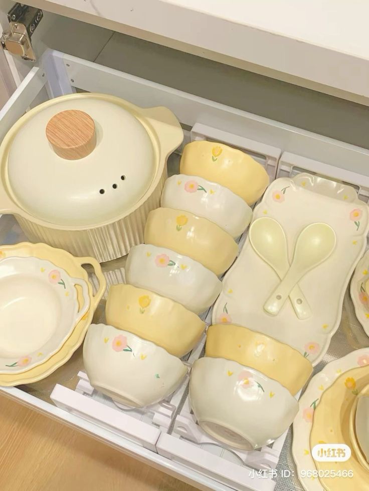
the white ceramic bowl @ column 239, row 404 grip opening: 11.1 centimeters
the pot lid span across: 17.4 centimeters
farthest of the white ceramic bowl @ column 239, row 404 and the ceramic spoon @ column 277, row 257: the ceramic spoon
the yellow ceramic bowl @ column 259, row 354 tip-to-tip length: 11.6 centimeters
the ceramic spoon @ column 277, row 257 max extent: 13.6 centimeters
